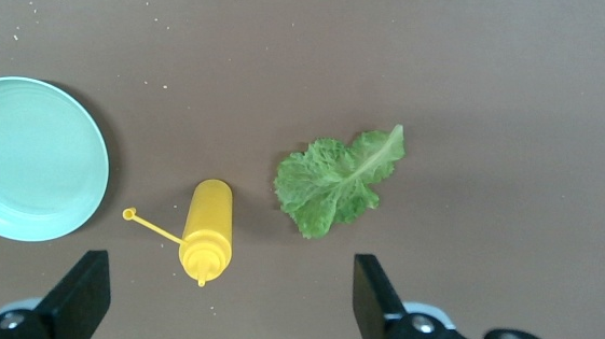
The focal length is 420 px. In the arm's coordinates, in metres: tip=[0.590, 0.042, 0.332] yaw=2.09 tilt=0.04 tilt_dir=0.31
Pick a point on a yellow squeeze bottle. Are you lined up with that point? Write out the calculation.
Yellow squeeze bottle: at (206, 243)
Spot straight below the gripper: (253, 117)
Error right in the picture ≈ -0.041 m
Error up in the picture ≈ -0.087 m
Picture right, in the arm's axes = (cos(yaw), sin(yaw)) = (cos(2.09), sin(2.09)) = (-0.496, 0.868)
Picture up, in the arm's axes = (-sin(yaw), cos(yaw)) = (-0.868, -0.496)
Move = error right × picture right + error up × picture up = -0.041 × (-0.496, 0.868) + (-0.087) × (-0.868, -0.496) = (0.096, 0.008) m
Target = tip + move = (0.590, 0.042) + (0.096, 0.008) = (0.686, 0.050) m
Distance to move = √(0.096² + 0.008²) = 0.096 m
Lined up (within 0.02 m)? 0.096 ≥ 0.02, so no
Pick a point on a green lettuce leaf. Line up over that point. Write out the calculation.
Green lettuce leaf: at (322, 182)
Spot straight below the gripper: (253, 117)
Error right in the picture ≈ 0.081 m
Error up in the picture ≈ -0.076 m
Picture right, in the arm's axes = (cos(yaw), sin(yaw)) = (cos(2.09), sin(2.09)) = (-0.496, 0.868)
Picture up, in the arm's axes = (-sin(yaw), cos(yaw)) = (-0.868, -0.496)
Move = error right × picture right + error up × picture up = 0.081 × (-0.496, 0.868) + (-0.076) × (-0.868, -0.496) = (0.026, 0.108) m
Target = tip + move = (0.590, 0.042) + (0.026, 0.108) = (0.616, 0.150) m
Distance to move = √(0.026² + 0.108²) = 0.111 m
Lined up before moving (within 0.02 m)? 0.111 ≥ 0.02, so no
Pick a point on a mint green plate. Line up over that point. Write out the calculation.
Mint green plate: at (24, 158)
Spot straight below the gripper: (253, 117)
Error right in the picture ≈ -0.278 m
Error up in the picture ≈ -0.046 m
Picture right, in the arm's axes = (cos(yaw), sin(yaw)) = (cos(2.09), sin(2.09)) = (-0.496, 0.868)
Picture up, in the arm's axes = (-sin(yaw), cos(yaw)) = (-0.868, -0.496)
Move = error right × picture right + error up × picture up = -0.278 × (-0.496, 0.868) + (-0.046) × (-0.868, -0.496) = (0.178, -0.218) m
Target = tip + move = (0.590, 0.042) + (0.178, -0.218) = (0.768, -0.176) m
Distance to move = √(0.178² + (-0.218)²) = 0.281 m
Lined up before moving (within 0.02 m)? 0.281 ≥ 0.02, so no
